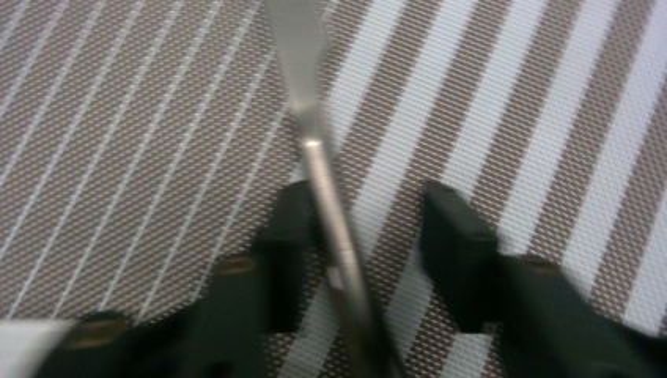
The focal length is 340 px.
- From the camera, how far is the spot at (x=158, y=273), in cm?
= 10.9
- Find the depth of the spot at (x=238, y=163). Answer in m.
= 0.113
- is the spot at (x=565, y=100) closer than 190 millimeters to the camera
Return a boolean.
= true
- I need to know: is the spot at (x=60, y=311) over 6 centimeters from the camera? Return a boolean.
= true
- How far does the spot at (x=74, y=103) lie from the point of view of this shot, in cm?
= 11.7
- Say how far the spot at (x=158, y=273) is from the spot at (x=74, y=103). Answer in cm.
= 6.6
